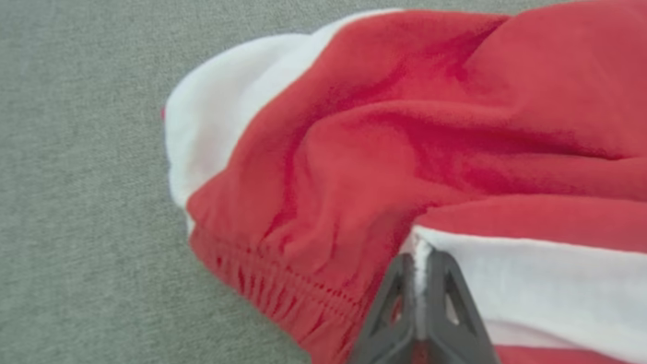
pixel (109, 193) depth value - 6.2 in.
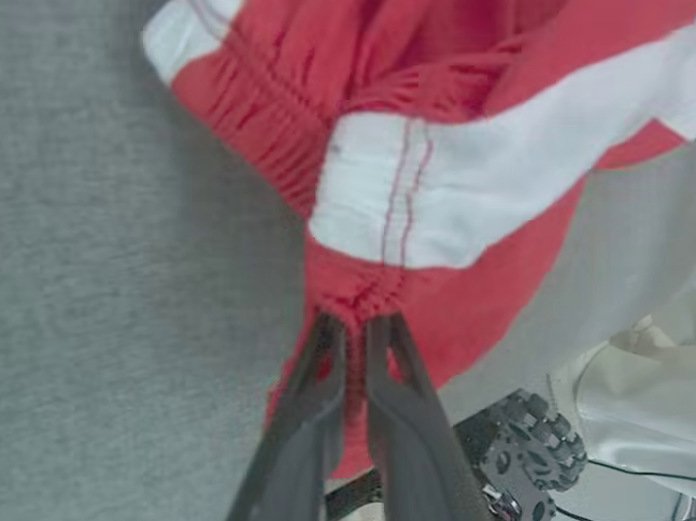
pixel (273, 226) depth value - 6.5 in.
